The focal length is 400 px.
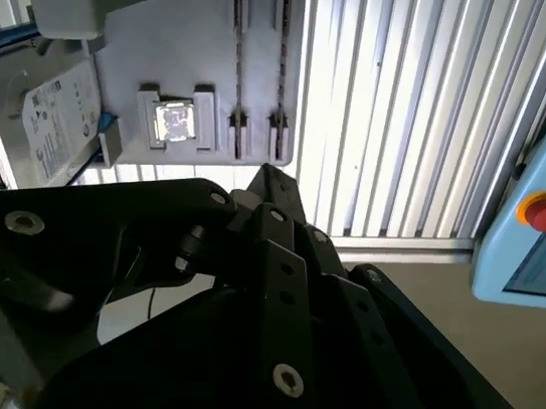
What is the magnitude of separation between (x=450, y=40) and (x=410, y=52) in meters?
0.033

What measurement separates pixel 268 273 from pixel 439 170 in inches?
14.06

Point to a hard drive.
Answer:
[46,115]

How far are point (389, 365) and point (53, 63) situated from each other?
276 millimetres

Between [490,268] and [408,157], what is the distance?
0.150 m

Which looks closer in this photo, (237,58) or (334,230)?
(237,58)

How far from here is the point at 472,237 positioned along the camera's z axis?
0.447 metres

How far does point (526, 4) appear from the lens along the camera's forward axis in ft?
1.051

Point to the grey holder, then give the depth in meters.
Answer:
(187, 45), 0.319 meters

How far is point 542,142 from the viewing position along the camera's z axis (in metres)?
0.356

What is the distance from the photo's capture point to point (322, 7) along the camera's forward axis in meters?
0.314

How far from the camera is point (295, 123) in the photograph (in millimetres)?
359

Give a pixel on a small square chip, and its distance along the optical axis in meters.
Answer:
(177, 121), 0.346 meters

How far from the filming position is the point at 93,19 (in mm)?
185

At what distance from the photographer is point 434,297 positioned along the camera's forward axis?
501 millimetres

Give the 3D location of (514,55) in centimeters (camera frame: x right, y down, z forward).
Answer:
(20.3, -12.5, 34.1)

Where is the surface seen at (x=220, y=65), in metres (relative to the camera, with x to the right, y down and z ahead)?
(-0.044, -0.116, 0.329)

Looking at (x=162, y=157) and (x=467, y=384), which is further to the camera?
(x=162, y=157)

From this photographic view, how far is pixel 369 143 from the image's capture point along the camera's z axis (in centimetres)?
38.0

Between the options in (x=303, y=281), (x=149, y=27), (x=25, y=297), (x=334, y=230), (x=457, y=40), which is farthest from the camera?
(x=334, y=230)
